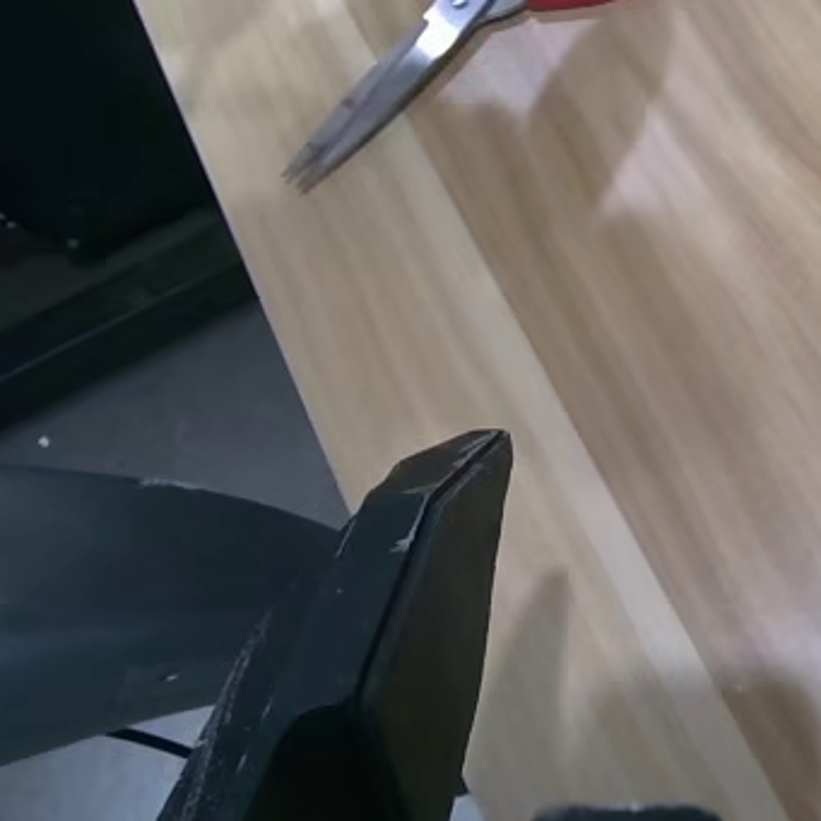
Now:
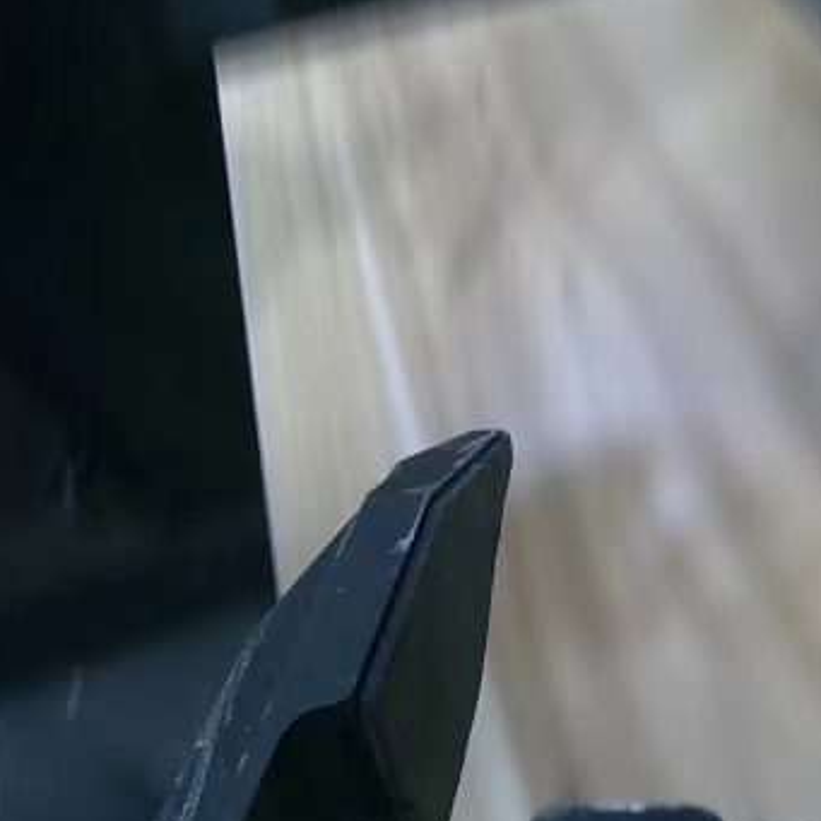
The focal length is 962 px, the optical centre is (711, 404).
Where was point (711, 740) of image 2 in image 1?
[790, 365]
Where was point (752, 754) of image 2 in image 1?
out of view
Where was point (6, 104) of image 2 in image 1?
out of view
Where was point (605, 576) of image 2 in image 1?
[635, 205]
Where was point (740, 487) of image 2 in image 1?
[776, 85]
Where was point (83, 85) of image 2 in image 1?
out of view
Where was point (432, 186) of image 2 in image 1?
out of view
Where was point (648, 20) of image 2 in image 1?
out of view
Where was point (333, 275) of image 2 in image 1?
out of view
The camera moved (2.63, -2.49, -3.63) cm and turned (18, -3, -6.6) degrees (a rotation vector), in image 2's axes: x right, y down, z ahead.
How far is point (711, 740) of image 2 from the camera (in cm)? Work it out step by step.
Same point in image 1: (790, 365)
Lens distortion: small
Without the rotation = (790, 365) rotated by (-18, 3, 6.6) degrees = (832, 687)
Disparity in x = 832 − 711 = 121 px
Pixels from centre = 832 − 711 = 121 px
Depth = (focal length × move right − pixels from centre × move ahead) / disparity = (962 × 2.63 − 121 × (-3.63)) / 121 = (2530.06 − (-439.23)) / 121 = 2969.29 / 121 = 24.5 cm
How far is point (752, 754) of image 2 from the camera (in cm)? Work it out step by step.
Same point in image 1: out of view, so can't triangulate
Estimated depth ≈ 24.3 cm
